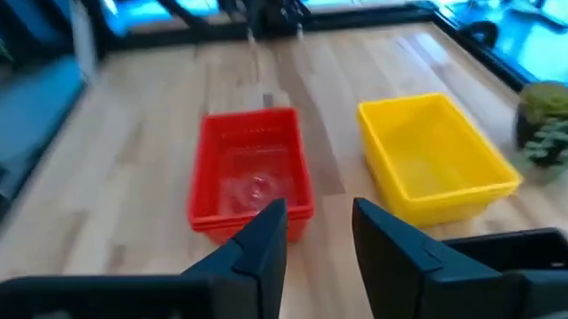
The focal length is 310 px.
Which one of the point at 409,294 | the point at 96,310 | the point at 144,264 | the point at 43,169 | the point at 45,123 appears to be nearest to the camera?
the point at 96,310

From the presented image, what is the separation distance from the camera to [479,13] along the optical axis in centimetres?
68.7

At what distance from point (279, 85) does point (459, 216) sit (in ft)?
1.205

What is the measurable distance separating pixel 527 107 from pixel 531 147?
5.5 cm

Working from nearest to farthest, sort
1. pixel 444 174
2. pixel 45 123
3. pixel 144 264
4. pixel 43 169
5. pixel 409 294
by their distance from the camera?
pixel 409 294 → pixel 144 264 → pixel 444 174 → pixel 43 169 → pixel 45 123

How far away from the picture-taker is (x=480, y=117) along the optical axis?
46.7 cm

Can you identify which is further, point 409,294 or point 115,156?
point 115,156

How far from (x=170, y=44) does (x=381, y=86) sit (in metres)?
0.483

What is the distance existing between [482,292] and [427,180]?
1.209 feet

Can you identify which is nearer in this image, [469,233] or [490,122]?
[469,233]

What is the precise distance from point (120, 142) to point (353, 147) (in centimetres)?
34.7

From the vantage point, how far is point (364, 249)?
92 mm

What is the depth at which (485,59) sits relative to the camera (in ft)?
1.893

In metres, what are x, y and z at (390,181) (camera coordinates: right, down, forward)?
(0.107, 0.022, 0.312)

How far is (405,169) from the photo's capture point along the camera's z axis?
0.398m

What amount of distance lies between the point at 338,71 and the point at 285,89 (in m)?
0.116

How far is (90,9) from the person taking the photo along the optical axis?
0.624 meters

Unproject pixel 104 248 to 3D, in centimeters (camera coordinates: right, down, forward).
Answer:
(-19.6, 9.7, 34.3)

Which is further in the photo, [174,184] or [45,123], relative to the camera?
[45,123]

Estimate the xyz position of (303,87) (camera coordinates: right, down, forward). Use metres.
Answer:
(0.036, -0.129, 0.558)

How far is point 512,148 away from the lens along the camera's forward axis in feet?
1.359

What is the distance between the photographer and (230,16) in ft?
2.390

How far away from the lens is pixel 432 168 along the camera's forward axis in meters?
0.395
